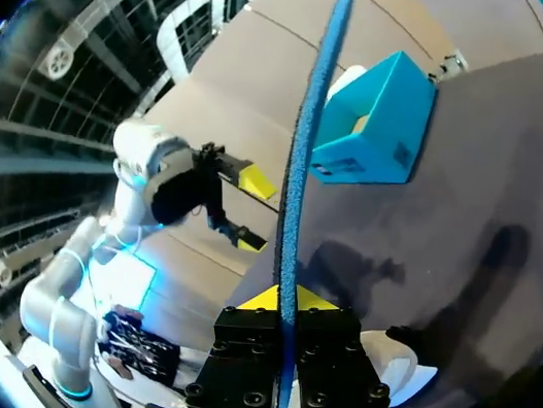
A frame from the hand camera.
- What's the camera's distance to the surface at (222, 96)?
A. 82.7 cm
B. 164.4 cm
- B. 164.4 cm
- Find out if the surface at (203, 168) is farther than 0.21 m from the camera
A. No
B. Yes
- B. Yes
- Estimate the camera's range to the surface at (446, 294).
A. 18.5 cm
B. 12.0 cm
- A. 18.5 cm
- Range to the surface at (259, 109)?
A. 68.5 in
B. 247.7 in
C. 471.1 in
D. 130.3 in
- A. 68.5 in
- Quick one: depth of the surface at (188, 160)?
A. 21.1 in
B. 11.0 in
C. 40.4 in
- B. 11.0 in
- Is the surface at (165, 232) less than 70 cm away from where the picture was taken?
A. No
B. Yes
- A. No
